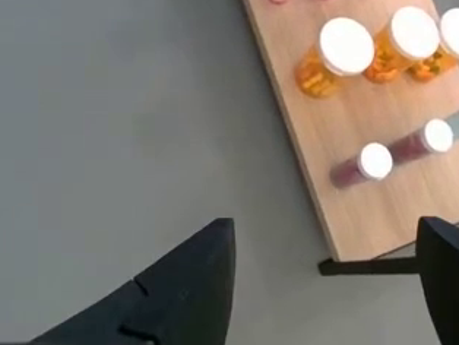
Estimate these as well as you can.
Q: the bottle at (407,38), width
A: 1.5 inches
